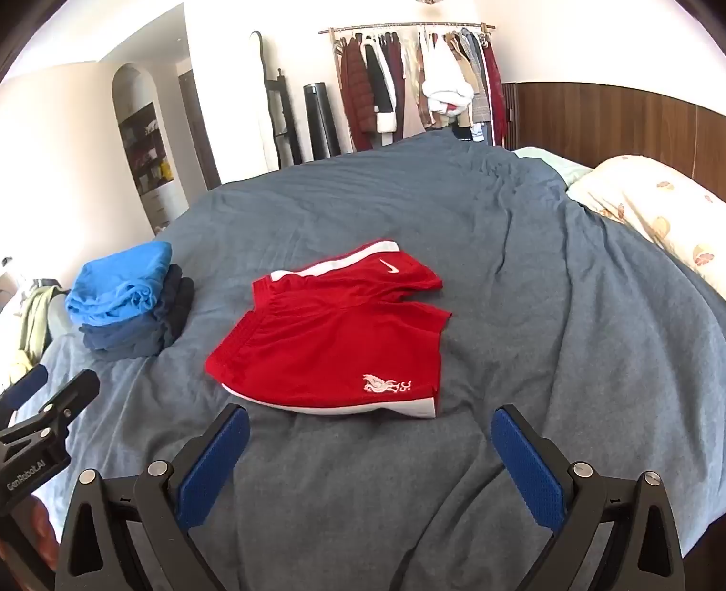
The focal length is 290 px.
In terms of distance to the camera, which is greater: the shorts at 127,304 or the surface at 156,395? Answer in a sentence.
The shorts at 127,304 is deeper.
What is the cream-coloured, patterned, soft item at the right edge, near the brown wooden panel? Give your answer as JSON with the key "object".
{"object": "pillow"}
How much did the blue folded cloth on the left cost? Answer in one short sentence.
The photo doesn't show what it cost, so I can't tell.
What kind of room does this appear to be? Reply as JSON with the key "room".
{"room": "bedroom"}
